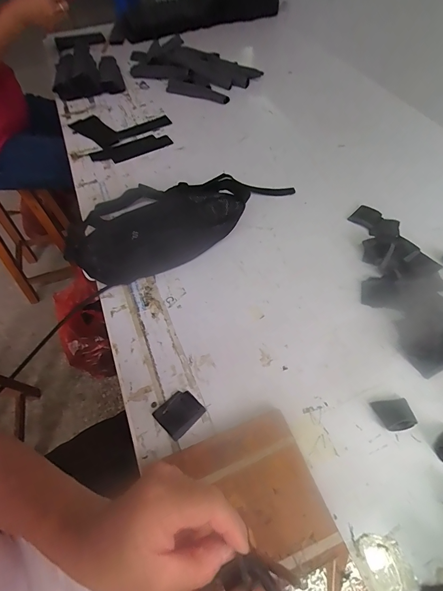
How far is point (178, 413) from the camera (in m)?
0.416
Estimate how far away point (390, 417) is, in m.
0.396
